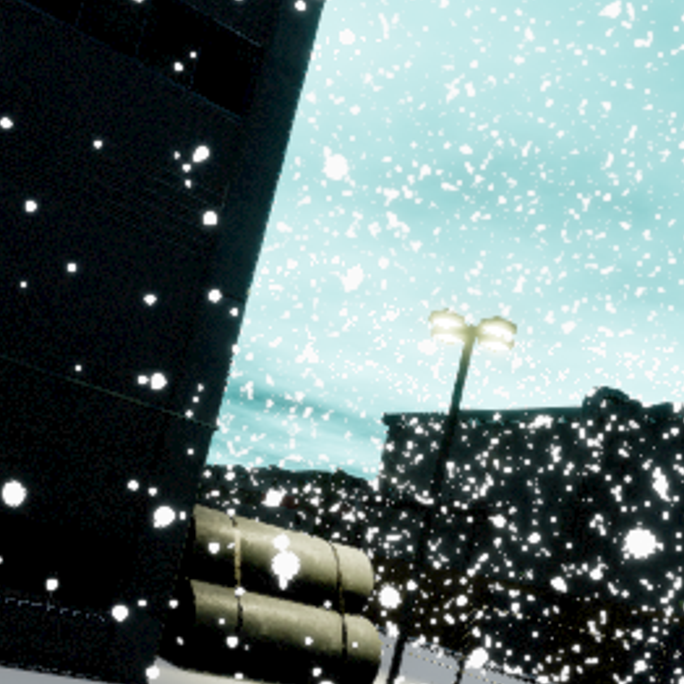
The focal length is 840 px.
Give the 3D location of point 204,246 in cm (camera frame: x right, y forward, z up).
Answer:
(-274, 1628, 174)

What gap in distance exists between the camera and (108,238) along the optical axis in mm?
15152

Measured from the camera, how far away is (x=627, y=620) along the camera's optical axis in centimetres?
4393

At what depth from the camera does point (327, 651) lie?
19.7 meters

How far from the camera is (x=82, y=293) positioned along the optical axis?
14741 millimetres

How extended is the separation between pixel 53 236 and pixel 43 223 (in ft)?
0.90

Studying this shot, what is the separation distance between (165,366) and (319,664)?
29.1ft

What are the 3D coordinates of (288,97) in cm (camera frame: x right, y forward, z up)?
(-121, 1749, 471)

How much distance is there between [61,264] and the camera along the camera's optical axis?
14577 mm

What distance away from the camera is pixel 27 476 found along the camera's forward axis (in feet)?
45.2

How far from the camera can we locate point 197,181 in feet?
53.6

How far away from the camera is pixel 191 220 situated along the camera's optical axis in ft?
53.1

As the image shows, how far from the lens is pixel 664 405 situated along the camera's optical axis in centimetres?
4637

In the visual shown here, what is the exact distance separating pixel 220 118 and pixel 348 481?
52950mm

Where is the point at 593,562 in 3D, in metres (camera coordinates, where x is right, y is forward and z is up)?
(13.40, 46.25, -12.26)
